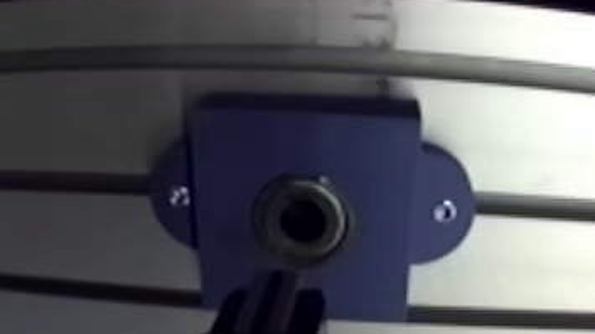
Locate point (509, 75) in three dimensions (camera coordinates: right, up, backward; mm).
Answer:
(74, 33, -219)

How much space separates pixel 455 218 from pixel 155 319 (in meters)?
0.134

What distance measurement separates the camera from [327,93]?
0.224m

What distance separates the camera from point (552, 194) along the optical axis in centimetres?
22.5

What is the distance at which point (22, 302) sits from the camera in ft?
0.909

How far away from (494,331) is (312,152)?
11.1cm

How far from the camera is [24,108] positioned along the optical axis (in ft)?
0.799

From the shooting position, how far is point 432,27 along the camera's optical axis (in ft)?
0.697

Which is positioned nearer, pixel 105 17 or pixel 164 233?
pixel 105 17

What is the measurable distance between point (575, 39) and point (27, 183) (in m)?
0.224

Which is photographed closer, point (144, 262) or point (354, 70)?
point (354, 70)

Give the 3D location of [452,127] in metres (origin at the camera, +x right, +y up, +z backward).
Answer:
(0.054, 0.014, -0.223)

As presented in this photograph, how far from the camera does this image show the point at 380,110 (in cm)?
20.9

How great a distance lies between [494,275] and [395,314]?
0.046m

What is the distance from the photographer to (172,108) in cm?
23.6

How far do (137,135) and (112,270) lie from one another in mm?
61

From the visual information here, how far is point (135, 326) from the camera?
10.64 inches

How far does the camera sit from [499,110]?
0.218 metres

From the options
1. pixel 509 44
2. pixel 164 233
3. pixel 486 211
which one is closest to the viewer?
pixel 509 44

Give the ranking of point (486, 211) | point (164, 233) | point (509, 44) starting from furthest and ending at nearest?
point (164, 233) > point (486, 211) > point (509, 44)

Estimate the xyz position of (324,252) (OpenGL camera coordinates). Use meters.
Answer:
(0.009, -0.029, -0.218)

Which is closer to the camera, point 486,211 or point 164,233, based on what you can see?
point 486,211
